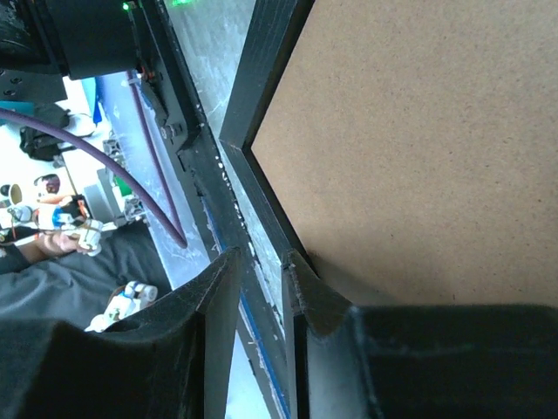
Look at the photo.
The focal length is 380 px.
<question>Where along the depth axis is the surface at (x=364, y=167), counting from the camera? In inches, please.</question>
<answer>approximately 4.1 inches</answer>
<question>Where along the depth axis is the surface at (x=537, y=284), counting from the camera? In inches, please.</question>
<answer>approximately 2.9 inches</answer>
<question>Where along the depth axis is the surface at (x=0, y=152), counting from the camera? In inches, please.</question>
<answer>approximately 77.9 inches</answer>
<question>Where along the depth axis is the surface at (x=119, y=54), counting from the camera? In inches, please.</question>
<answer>approximately 10.8 inches</answer>
